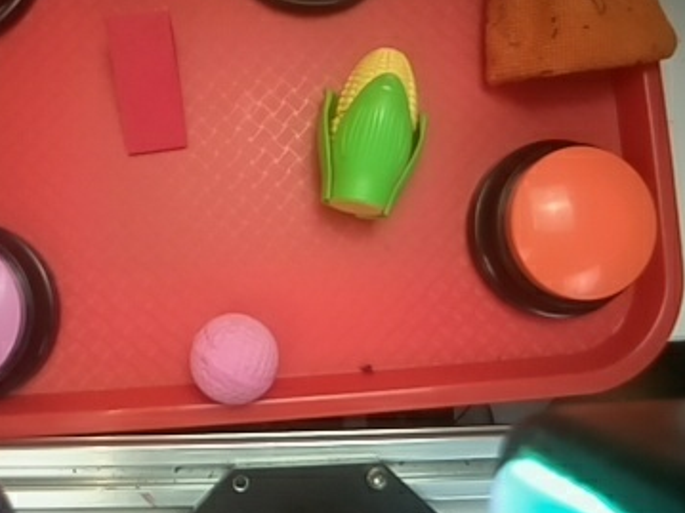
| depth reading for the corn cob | 274 millimetres |
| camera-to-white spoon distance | white spoon not found |
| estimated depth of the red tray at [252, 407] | 284 millimetres |
